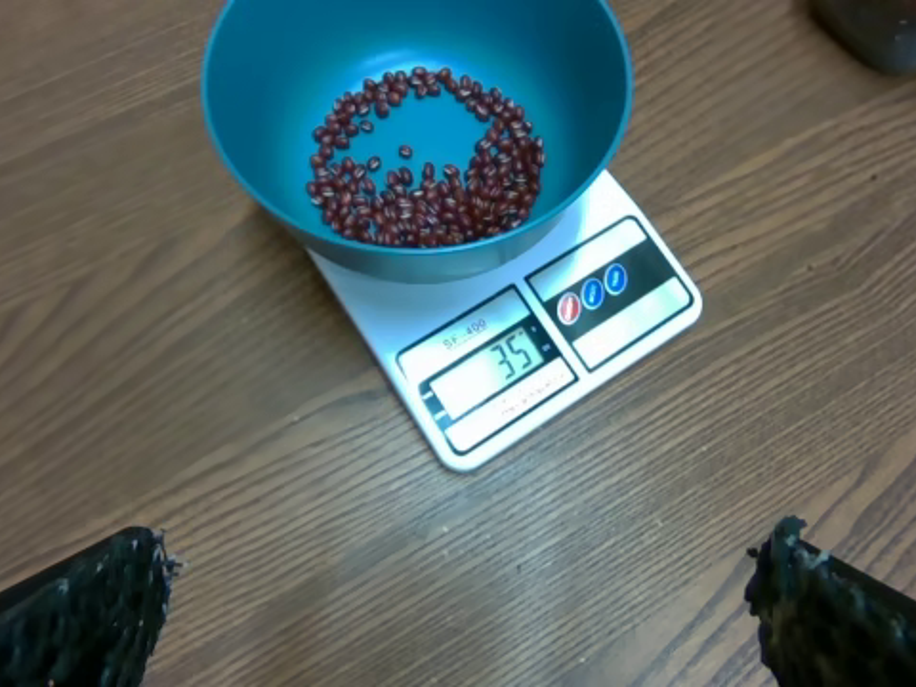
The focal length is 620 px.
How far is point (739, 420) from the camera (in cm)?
30.3
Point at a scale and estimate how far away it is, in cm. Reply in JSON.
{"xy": [499, 342], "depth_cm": 29.3}
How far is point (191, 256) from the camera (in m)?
0.325
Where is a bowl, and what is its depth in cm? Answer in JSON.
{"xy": [296, 54], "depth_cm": 28.4}
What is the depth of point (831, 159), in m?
0.357
